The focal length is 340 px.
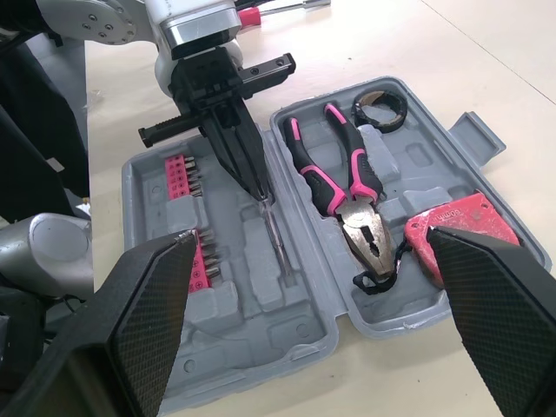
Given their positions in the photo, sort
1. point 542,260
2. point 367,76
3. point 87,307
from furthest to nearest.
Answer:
point 367,76
point 542,260
point 87,307

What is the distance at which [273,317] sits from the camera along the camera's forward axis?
20.5 cm

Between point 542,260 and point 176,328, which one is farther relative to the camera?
point 542,260

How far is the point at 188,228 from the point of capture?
239 millimetres

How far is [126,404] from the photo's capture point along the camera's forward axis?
0.060 m

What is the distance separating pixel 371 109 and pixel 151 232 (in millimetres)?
204

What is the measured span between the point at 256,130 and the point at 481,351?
196 millimetres

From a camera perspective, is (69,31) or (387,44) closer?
(69,31)

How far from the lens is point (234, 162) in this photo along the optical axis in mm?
232

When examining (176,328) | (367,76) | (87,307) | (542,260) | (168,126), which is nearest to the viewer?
(87,307)

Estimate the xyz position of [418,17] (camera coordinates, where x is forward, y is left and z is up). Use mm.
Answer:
(377, -155, 215)

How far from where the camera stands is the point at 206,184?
268 millimetres

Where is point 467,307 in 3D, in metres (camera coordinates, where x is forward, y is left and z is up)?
(0.082, -0.046, -0.024)

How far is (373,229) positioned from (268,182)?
0.258 feet

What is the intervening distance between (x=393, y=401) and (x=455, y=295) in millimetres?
121

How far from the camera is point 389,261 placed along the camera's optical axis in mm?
210

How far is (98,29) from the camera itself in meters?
0.268

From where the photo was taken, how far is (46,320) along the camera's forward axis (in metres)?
0.347

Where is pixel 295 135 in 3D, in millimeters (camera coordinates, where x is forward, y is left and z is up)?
(271, -12, 58)

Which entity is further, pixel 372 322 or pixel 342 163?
pixel 342 163

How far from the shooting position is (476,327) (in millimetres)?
79

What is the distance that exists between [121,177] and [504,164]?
0.313 metres

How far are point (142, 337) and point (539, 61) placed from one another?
400 mm
